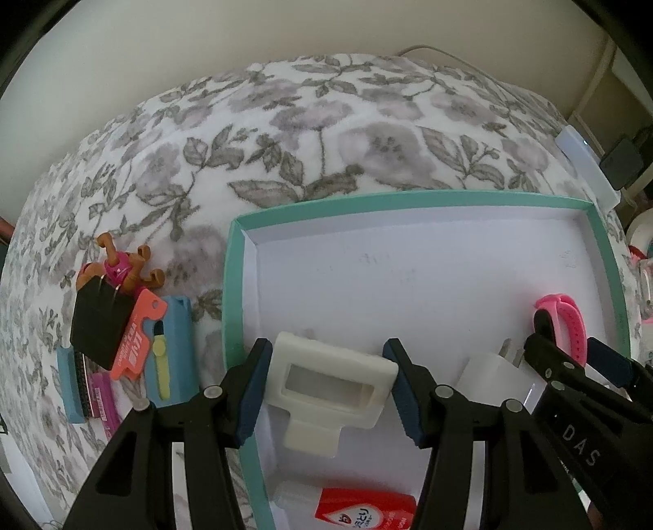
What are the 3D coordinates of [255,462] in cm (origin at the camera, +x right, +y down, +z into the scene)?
(-3.4, 8.8, 9.5)

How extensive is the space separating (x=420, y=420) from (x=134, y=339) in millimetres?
154

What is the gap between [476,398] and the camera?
0.295 feet

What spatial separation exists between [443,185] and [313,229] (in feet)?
0.33

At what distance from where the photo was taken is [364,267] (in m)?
0.14

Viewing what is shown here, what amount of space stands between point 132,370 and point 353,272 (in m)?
0.15

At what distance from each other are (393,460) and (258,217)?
0.15m

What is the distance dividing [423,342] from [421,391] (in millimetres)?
54

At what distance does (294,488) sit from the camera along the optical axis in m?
0.10

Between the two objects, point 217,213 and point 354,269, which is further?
point 217,213

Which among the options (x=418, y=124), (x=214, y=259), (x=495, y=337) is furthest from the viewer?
(x=418, y=124)

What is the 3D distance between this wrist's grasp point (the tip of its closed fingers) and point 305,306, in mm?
23

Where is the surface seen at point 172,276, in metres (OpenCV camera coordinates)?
(-0.104, -0.003, 0.149)

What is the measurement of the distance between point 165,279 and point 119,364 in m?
0.07

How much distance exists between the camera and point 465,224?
0.465 feet

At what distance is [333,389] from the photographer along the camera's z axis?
3.70 inches

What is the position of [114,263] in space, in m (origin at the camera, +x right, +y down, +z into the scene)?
(-0.145, -0.011, 0.127)

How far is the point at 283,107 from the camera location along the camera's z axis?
7.50 inches

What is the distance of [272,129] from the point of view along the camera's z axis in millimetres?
181

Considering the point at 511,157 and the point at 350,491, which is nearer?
the point at 350,491

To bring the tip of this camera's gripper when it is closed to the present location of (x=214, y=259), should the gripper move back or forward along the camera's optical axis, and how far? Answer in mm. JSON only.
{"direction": "forward", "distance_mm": 19}

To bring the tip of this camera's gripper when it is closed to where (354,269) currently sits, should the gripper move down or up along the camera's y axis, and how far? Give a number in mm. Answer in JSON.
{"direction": "up", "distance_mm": 41}

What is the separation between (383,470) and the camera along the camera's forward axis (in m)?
0.10

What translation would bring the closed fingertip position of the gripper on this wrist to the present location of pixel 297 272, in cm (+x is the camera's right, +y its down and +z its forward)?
(-1.5, -3.9, 0.9)

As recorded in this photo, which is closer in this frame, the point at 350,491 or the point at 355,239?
the point at 350,491

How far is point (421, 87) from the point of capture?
19.5 centimetres

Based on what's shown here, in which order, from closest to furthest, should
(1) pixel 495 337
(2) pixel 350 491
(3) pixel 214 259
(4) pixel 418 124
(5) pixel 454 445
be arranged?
(5) pixel 454 445
(2) pixel 350 491
(1) pixel 495 337
(3) pixel 214 259
(4) pixel 418 124
